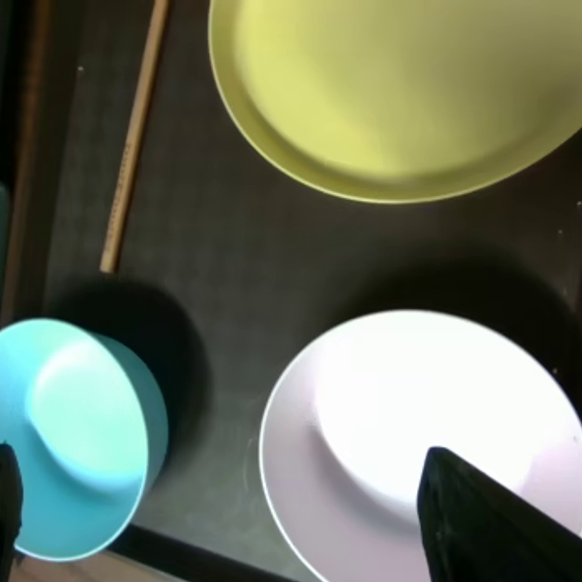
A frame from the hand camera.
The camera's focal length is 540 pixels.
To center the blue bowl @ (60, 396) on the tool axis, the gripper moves 9.0 cm to the left and 11.2 cm down.
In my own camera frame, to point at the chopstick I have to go up.
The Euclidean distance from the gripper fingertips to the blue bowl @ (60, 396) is 23.8 cm.
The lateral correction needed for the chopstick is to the left.
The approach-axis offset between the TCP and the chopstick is 25.0 cm.
